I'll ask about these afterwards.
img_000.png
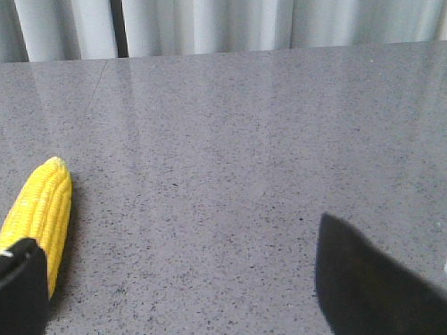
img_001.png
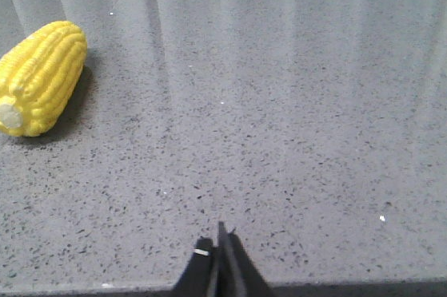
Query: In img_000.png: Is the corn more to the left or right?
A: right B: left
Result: B
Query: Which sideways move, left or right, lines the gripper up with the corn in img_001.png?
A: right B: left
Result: B
